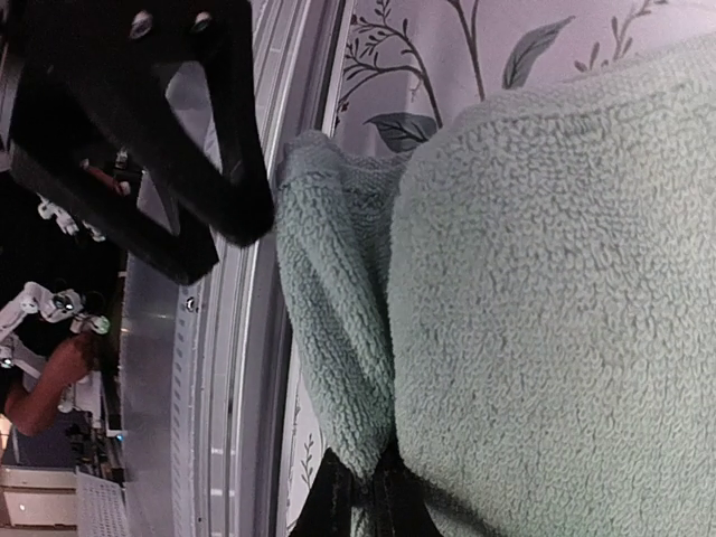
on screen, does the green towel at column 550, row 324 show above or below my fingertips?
above
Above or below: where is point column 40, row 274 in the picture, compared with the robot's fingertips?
above
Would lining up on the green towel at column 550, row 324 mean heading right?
yes
